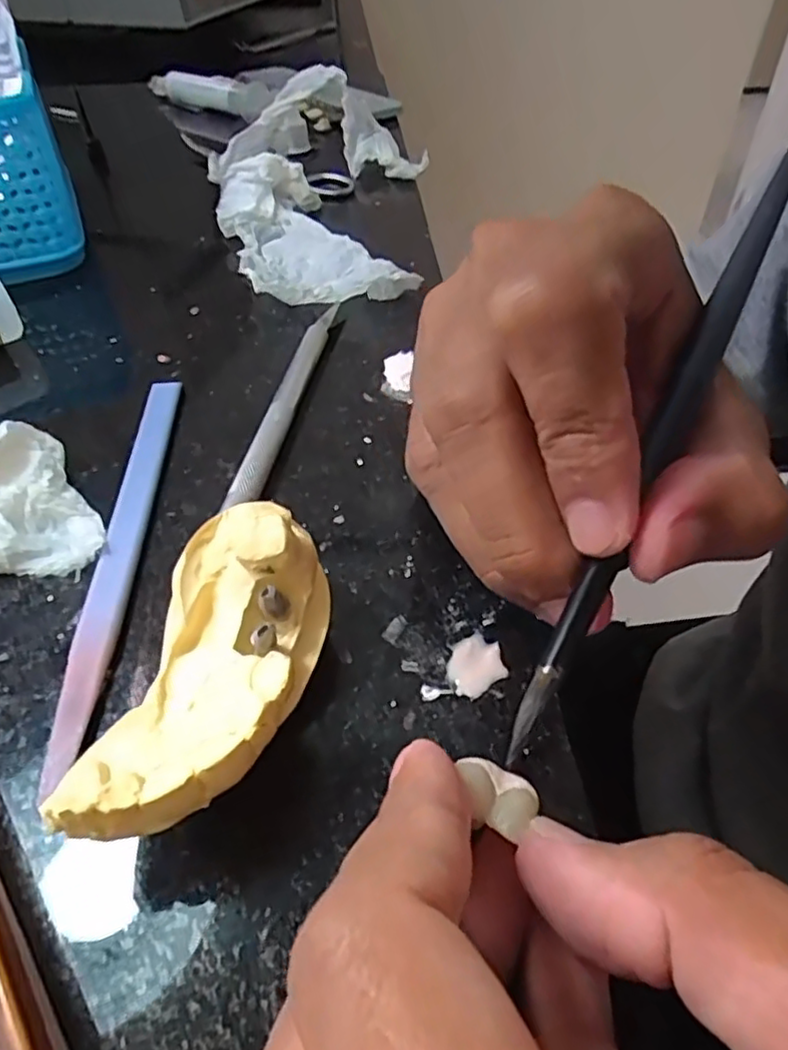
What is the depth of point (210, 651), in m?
0.110
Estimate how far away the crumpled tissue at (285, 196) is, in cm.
30.7
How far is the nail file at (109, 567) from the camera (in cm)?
17.1
